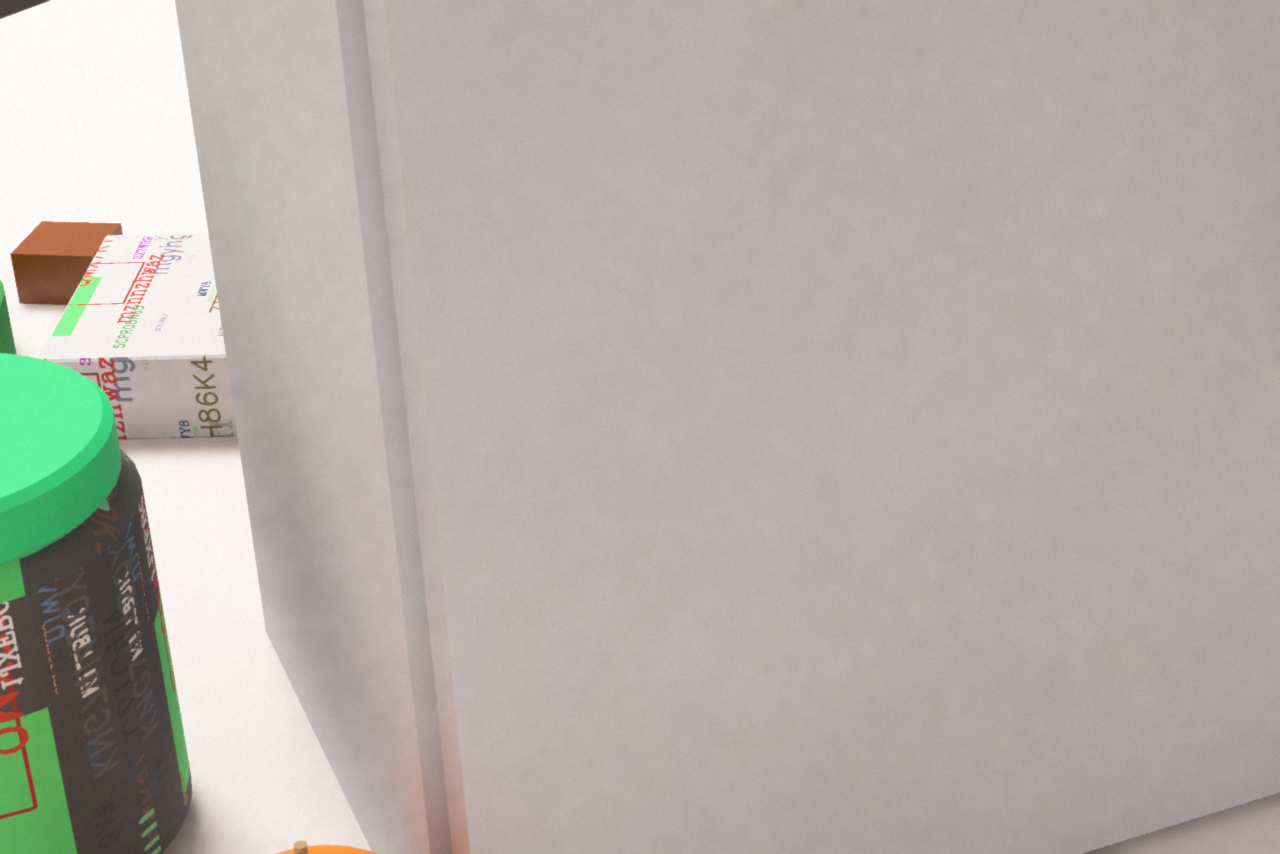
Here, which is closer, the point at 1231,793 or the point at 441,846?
the point at 441,846

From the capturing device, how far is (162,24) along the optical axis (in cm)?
106.6

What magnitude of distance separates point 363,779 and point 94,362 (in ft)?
0.743

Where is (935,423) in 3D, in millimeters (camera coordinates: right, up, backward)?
(57, 1, -454)

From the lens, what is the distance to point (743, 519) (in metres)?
0.447

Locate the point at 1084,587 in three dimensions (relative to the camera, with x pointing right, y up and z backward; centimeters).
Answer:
(9.1, -3.3, -48.7)

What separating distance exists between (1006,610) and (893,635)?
1.01 inches

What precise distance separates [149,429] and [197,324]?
3.5 centimetres

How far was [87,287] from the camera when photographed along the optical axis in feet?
2.460

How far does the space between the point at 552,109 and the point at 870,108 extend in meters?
0.060

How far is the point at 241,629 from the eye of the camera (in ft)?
2.041

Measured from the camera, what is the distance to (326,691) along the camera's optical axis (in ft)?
1.801

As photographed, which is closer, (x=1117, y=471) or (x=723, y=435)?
(x=723, y=435)

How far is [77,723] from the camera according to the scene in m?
0.498

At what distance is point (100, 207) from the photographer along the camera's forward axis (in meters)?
0.880

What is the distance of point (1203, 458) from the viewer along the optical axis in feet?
1.588

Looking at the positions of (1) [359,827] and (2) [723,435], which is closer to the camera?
(2) [723,435]
